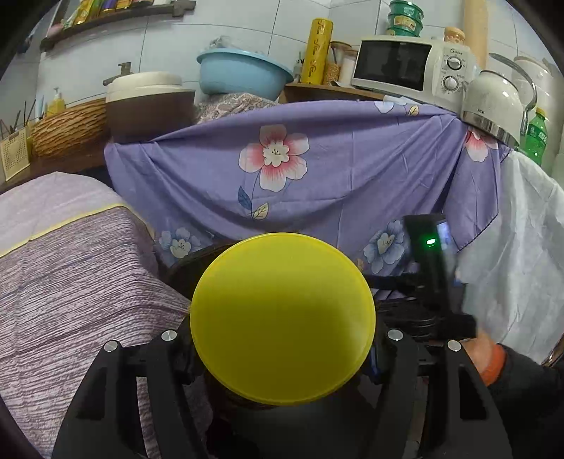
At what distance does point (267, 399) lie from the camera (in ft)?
0.215

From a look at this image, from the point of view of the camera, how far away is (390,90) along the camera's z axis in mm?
524

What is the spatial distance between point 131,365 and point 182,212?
1.650ft

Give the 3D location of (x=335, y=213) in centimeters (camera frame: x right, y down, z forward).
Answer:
(12.7, -5.5, 51.0)

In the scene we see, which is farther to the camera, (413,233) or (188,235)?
(188,235)

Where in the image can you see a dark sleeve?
[529, 385]

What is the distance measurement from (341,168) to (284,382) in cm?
45.7

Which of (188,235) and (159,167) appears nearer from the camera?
(159,167)

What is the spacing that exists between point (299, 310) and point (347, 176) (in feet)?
1.416

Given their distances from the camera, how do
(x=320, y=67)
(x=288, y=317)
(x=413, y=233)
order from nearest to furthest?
(x=288, y=317)
(x=413, y=233)
(x=320, y=67)

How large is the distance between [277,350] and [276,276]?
0.095 feet

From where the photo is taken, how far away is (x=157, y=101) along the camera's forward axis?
1.212ft

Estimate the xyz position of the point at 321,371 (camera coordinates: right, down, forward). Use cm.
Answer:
(1.5, 5.1, 7.0)

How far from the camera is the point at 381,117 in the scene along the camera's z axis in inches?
14.87

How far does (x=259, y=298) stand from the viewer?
80 millimetres

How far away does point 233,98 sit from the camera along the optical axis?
0.505 metres

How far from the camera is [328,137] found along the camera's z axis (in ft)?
1.443

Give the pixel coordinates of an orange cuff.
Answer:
(492, 365)

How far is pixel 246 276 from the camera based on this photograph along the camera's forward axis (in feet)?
0.273
